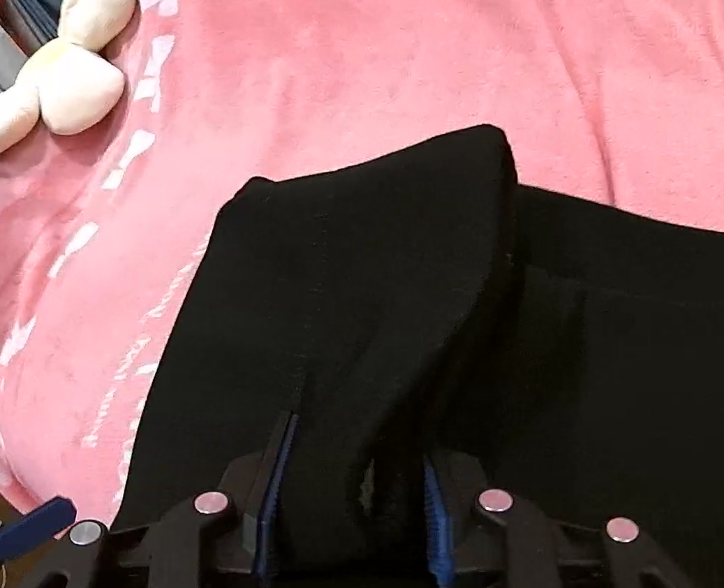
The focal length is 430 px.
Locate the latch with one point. The camera can't see the latch from here.
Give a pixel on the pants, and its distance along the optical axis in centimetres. 601,359, 14 centimetres
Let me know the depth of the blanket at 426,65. 35 centimetres
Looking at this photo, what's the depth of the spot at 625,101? 26 centimetres
